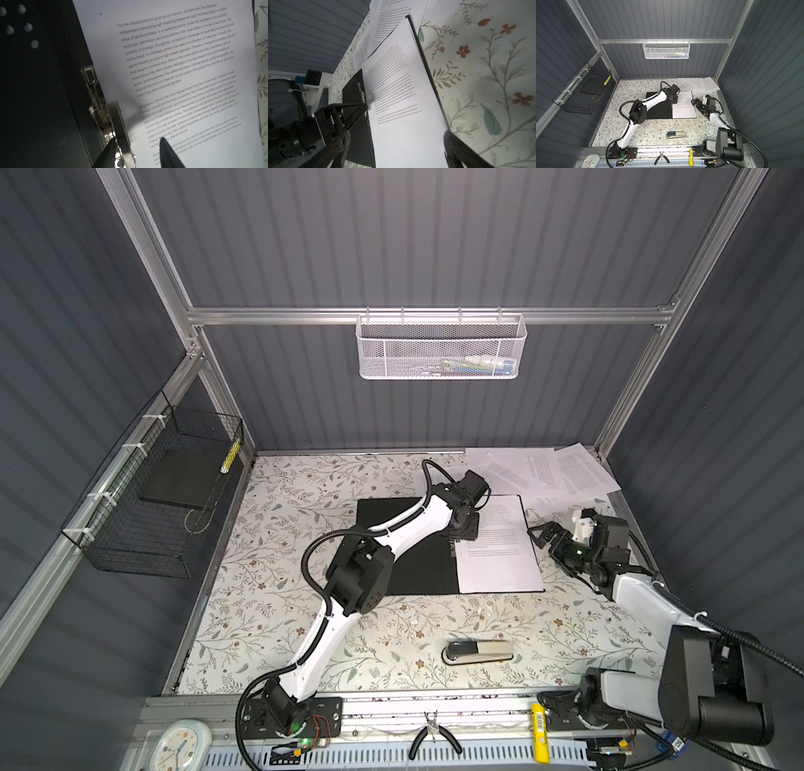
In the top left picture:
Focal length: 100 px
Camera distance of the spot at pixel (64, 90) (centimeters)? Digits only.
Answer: 10.8
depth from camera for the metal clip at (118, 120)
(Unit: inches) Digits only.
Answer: 3.6
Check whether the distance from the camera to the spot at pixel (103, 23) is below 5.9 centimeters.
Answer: No.
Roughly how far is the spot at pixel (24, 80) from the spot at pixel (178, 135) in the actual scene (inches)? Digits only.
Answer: 7.1
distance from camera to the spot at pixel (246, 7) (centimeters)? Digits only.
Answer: 13.0
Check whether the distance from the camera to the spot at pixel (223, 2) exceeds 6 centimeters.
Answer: Yes.
